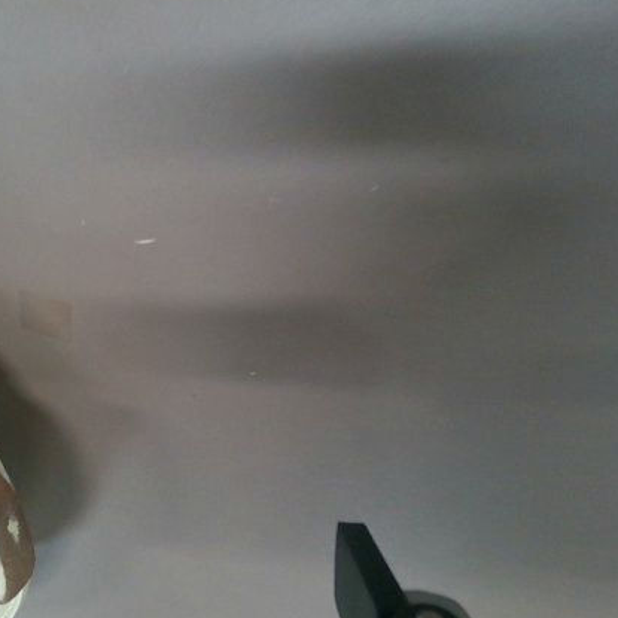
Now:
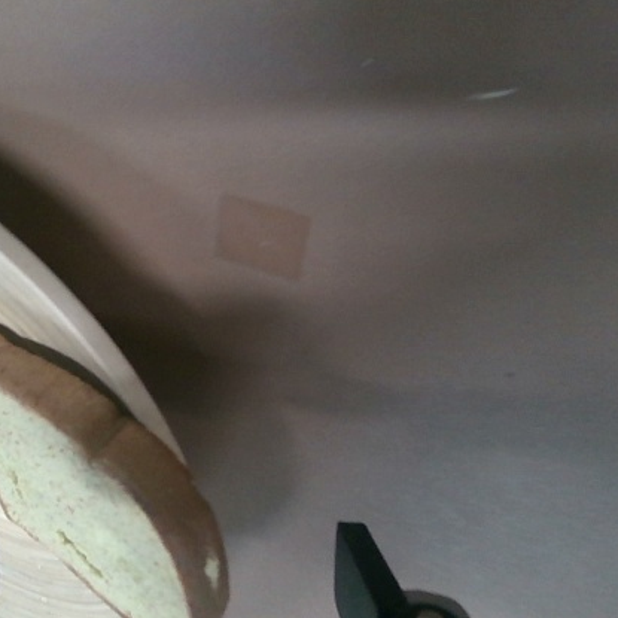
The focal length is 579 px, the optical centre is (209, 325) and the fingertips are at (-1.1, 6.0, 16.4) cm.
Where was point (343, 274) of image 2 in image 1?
[94, 338]
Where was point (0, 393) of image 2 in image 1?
out of view
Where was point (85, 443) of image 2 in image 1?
out of view
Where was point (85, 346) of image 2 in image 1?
out of view
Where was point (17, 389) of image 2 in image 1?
out of view
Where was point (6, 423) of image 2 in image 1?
out of view
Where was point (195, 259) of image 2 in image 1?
[10, 330]
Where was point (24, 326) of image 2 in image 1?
out of view
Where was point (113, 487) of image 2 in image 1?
out of view
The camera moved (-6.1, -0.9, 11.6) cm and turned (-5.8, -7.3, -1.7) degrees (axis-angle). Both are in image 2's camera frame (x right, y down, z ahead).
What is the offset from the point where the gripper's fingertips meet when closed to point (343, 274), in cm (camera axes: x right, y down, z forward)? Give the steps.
Same point in image 1: (94, 338)
Lens distortion: small
With the camera's turn undone = (94, 338) rotated by (5.8, 7.3, 1.7) degrees = (170, 277)
Shift in x = 170 - 343 = -173 px
Pixels from centre = 170 - 209 = -39 px
Depth = (focal length × move right - pixels from centre × move ahead) / shift = (579 × (-6.1) - (-39) × 11.6) / (-173) = (-3531.9 - (-452.4)) / (-173) = -3079.5 / (-173) = 17.8 cm
Right of the camera = (x - centre x) × depth / focal length = (343 - 209) × 17.8 / 579 = 4.1 cm
Down from the camera = (y - centre y) × depth / focal length = (274 - 325) × 17.8 / 579 = -1.6 cm
Offset = (right, down, depth) - fingertips = (4.1, -1.6, 17.8) - (-1.1, 6.0, 16.4) = (5.2, -7.6, 1.4) cm
If I closed now, would that point be between the fingertips? no
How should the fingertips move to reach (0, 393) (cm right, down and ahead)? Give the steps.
Same point in image 1: out of view, so can't triangulate
Depth ≈ 20.1 cm
Right of the camera = (x - centre x) × depth / focal length = (0 - 209) × 20.1 / 579 = -7.3 cm
Down from the camera = (y - centre y) × depth / focal length = (393 - 325) × 20.1 / 579 = 2.4 cm
Offset = (right, down, depth) - fingertips = (-7.3, 2.4, 20.1) - (-1.1, 6.0, 16.4) = (-6.2, -3.6, 3.7) cm
If I closed now, would that point be between the fingertips? no
